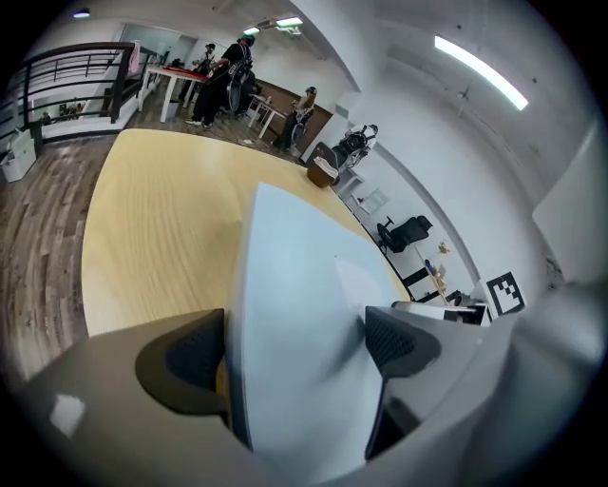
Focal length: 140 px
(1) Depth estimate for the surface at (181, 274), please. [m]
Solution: about 0.097 m
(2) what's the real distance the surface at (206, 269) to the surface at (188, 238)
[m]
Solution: about 0.036 m
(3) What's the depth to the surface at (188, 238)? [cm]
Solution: about 11.6 cm
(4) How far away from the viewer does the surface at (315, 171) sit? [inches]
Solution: about 16.4 in
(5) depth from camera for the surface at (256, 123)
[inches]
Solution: about 149.7 in
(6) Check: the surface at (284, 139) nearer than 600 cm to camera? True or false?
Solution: true
